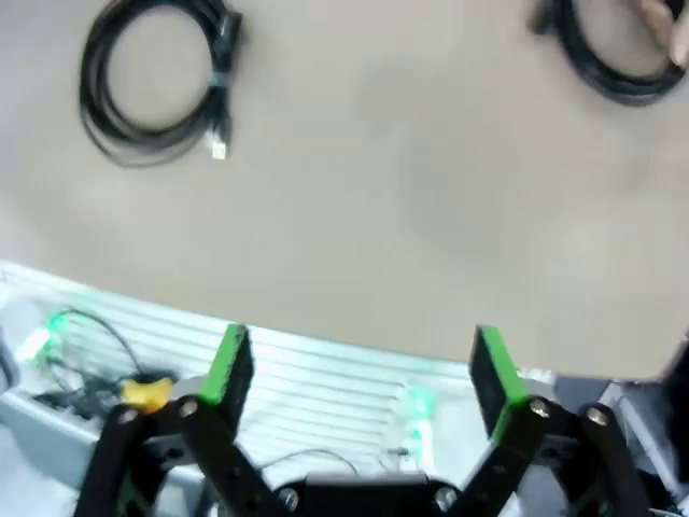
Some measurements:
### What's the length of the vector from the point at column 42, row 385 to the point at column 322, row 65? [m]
0.733

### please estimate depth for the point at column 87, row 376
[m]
0.596

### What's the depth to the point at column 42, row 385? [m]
0.554

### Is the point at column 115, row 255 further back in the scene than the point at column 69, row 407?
No.

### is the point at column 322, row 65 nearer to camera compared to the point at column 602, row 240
Yes.

